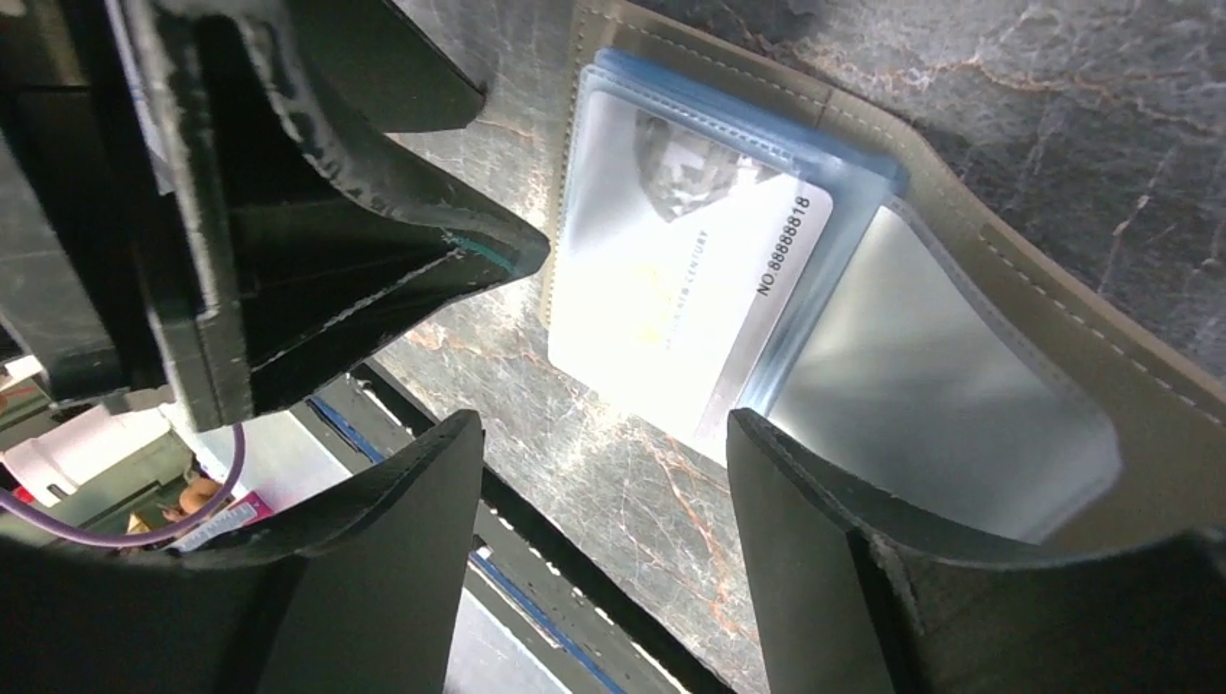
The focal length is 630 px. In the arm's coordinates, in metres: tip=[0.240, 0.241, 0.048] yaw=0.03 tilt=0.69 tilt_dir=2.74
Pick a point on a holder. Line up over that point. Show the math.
Holder: pixel (1041, 305)
Where the gripper would land: (665, 367)
Error right in the image ≈ 0.073 m
Error up in the image ≈ 0.041 m
Image right, in the arm's axes = (cos(yaw), sin(yaw)) = (cos(0.03), sin(0.03)) = (1.000, 0.030)
Image up, in the arm's axes = (-sin(yaw), cos(yaw)) = (-0.030, 1.000)
Move = error right · image right + error up · image up = 0.073 · (1.000, 0.030) + 0.041 · (-0.030, 1.000) = (0.072, 0.043) m
Target = tip + move = (0.240, 0.241) + (0.072, 0.043) = (0.312, 0.284) m
Distance to move = √(0.072² + 0.043²) = 0.084 m
Lined up before the move (within 0.02 m)? 0.084 ≥ 0.02, so no
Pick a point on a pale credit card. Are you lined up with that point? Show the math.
Pale credit card: pixel (678, 288)
Where the gripper would land: (665, 367)
Error right in the image ≈ 0.003 m
Error up in the image ≈ 0.026 m
Image right, in the arm's axes = (cos(yaw), sin(yaw)) = (cos(0.03), sin(0.03)) = (1.000, 0.030)
Image up, in the arm's axes = (-sin(yaw), cos(yaw)) = (-0.030, 1.000)
Move = error right · image right + error up · image up = 0.003 · (1.000, 0.030) + 0.026 · (-0.030, 1.000) = (0.002, 0.026) m
Target = tip + move = (0.240, 0.241) + (0.002, 0.026) = (0.242, 0.267) m
Distance to move = √(0.002² + 0.026²) = 0.026 m
Lined up (within 0.02 m)? 0.026 ≥ 0.02, so no
